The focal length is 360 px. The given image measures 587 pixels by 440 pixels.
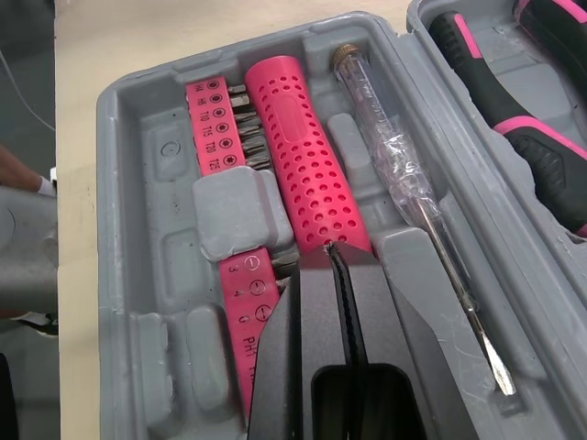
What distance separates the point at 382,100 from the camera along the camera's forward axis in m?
0.135

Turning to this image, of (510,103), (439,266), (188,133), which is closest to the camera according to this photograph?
(439,266)

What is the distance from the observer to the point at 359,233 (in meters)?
0.111

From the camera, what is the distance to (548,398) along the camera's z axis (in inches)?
3.42

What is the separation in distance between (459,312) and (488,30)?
13.1 centimetres

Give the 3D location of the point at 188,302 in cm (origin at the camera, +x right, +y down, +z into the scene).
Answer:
(-3.4, 2.6, 11.7)

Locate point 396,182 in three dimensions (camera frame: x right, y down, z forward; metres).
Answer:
(0.035, -0.014, 0.120)

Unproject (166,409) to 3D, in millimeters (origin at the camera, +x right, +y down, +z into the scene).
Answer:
(-34, 50, 95)

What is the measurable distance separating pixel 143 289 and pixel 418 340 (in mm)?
87

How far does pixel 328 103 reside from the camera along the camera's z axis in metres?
0.147

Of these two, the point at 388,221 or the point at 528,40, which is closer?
the point at 388,221

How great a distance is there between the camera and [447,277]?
0.101 metres

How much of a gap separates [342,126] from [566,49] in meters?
0.096

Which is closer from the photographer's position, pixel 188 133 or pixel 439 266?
pixel 439 266

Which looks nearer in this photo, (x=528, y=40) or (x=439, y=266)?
(x=439, y=266)

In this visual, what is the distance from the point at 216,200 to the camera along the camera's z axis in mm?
117

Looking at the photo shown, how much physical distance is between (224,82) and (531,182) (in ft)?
0.377

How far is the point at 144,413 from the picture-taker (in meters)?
0.095

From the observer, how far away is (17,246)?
0.277 m

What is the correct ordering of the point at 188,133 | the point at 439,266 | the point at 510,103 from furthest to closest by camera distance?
the point at 188,133, the point at 510,103, the point at 439,266

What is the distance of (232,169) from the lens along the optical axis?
0.121 metres

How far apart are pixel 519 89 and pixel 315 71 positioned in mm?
82

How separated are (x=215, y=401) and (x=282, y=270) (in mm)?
42
